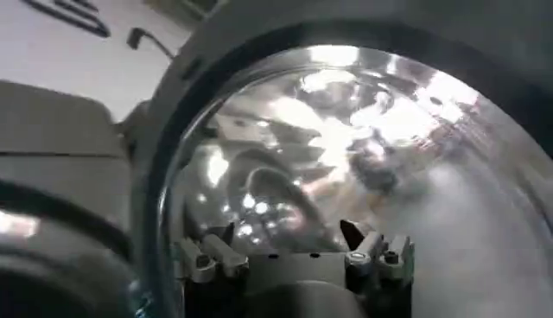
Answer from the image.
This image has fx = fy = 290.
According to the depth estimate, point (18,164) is 375 millimetres from the camera.
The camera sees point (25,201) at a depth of 355 millimetres.
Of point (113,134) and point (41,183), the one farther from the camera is point (113,134).
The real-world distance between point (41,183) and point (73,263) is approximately 118 millimetres.
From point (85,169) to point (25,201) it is 102 millimetres.
